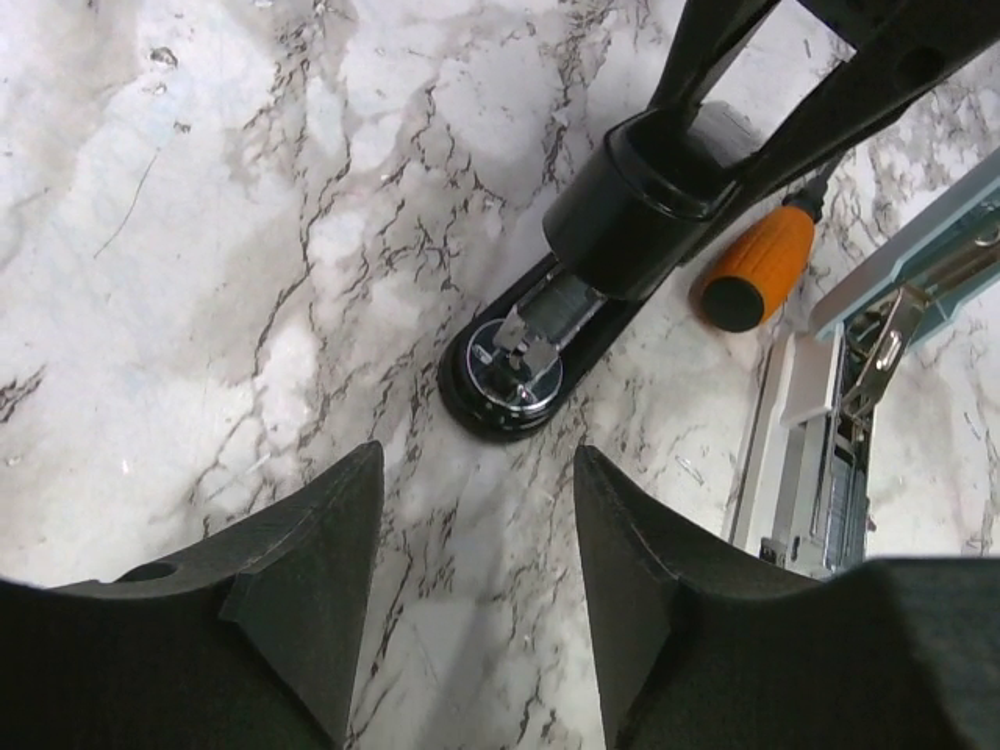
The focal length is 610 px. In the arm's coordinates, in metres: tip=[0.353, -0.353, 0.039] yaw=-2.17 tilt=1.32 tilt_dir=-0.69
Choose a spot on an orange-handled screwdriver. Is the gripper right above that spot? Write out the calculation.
Orange-handled screwdriver: pixel (755, 274)
Going straight down, the gripper lands at: (453, 482)
Offset right in the image ≈ 0.093 m
Offset up in the image ≈ 0.073 m
Image right, in the arm's axes = (cos(yaw), sin(yaw)) = (cos(-2.17), sin(-2.17)) = (-0.564, -0.826)
Image up, in the arm's axes = (-sin(yaw), cos(yaw)) = (0.826, -0.564)
Move = offset right * image right + offset up * image up = 0.093 * (-0.564, -0.826) + 0.073 * (0.826, -0.564) = (0.008, -0.118) m
Goal = tip + move = (0.353, -0.353) + (0.008, -0.118) = (0.361, -0.471) m
Distance to move = sqrt(0.008^2 + (-0.118)^2) = 0.118 m
Lined up (within 0.02 m)? 0.118 >= 0.02, so no
